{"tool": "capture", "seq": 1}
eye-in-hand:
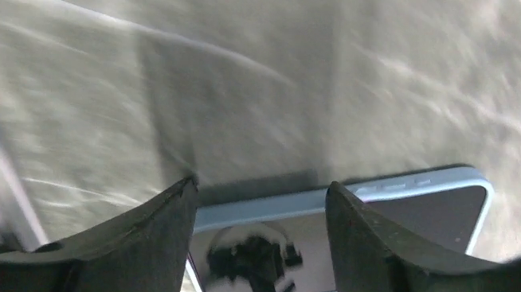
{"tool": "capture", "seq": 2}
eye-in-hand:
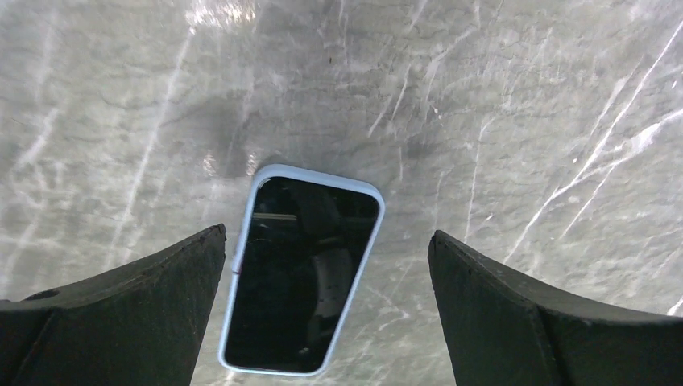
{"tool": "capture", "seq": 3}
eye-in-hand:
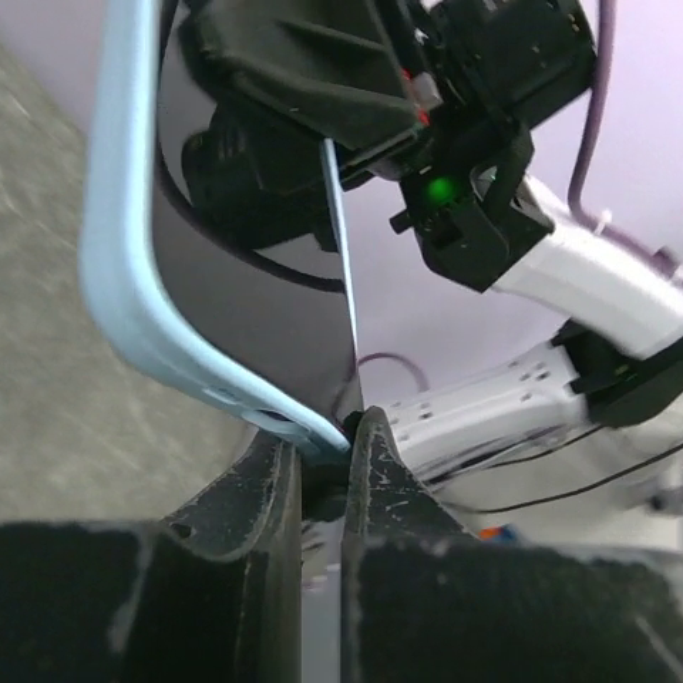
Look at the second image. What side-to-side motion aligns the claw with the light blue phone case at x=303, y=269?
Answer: Something like 1.7 cm left.
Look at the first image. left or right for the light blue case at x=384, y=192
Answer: Right, as far as I can tell.
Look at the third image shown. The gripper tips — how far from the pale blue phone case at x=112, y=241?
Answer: Distance is 8.1 cm.
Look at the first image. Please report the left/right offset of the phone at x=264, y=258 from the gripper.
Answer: Estimate: 0.1 cm right.
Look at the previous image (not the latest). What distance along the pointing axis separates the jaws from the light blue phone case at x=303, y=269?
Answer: About 1.7 cm along the axis.
